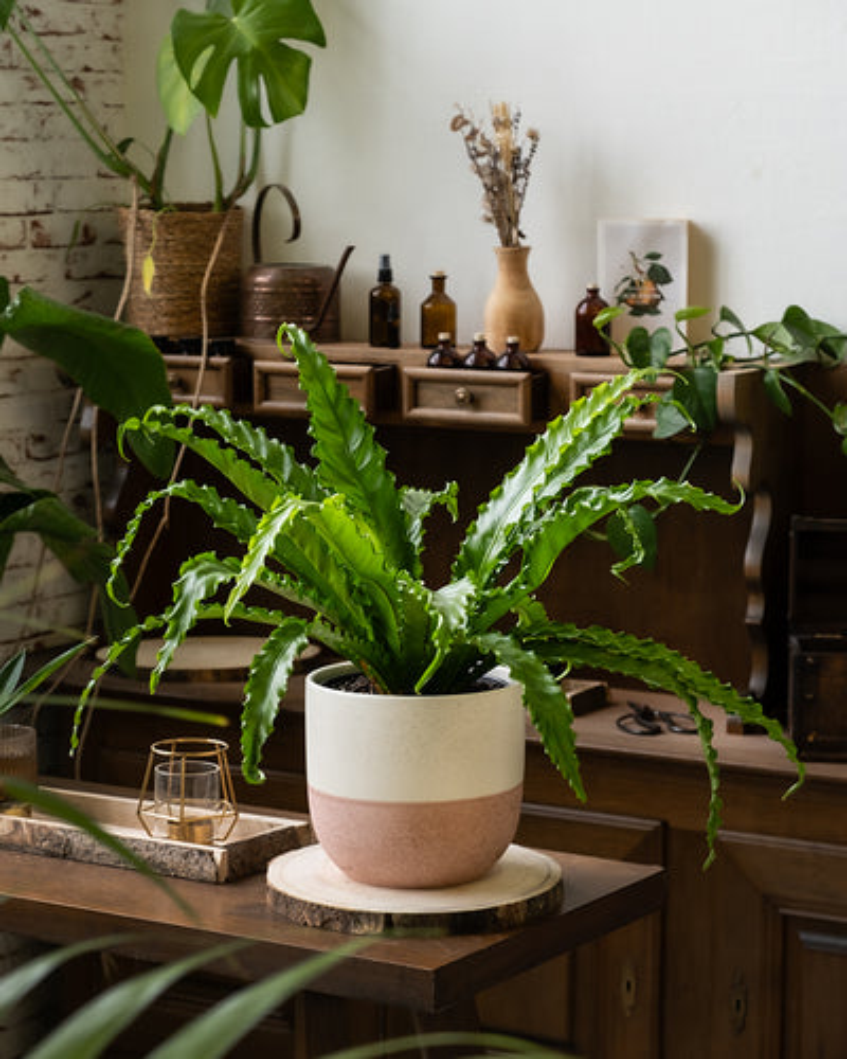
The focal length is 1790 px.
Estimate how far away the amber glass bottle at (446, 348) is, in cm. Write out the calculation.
Opposite edges: (444, 332), (444, 368)
Real span ≈ 6.9 cm
Apparent span = 368 − 332 = 36 px
Distance = focal length × real span / apparent span = 1790 × 6.9 / 36 = 343.1 cm
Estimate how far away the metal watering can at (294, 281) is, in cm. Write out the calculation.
Opposite edges: (271, 182), (271, 339)
Real span ≈ 32.3 cm
Apparent span = 339 − 182 = 157 px
Distance = focal length × real span / apparent span = 1790 × 32.3 / 157 = 368.3 cm
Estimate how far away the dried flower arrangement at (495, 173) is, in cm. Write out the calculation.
Opposite edges: (461, 108), (513, 248)
Real span ≈ 28.4 cm
Apparent span = √((513 − 461)² + (248 − 108)²) = 149 px
Distance = focal length × real span / apparent span = 1790 × 28.4 / 149 = 341.2 cm
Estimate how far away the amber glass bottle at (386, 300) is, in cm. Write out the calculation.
Opposite edges: (384, 253), (384, 348)
Real span ≈ 18.8 cm
Apparent span = 348 − 253 = 95 px
Distance = focal length × real span / apparent span = 1790 × 18.8 / 95 = 354.2 cm
